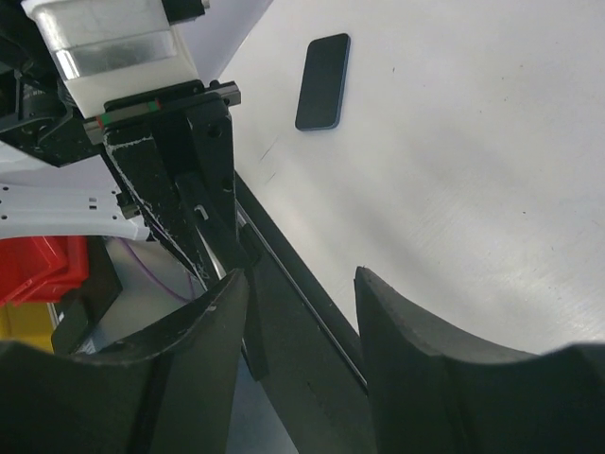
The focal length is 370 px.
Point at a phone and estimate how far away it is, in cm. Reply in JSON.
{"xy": [322, 87], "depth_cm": 53.6}
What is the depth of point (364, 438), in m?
0.435
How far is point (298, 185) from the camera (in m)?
0.546
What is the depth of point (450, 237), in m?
0.419
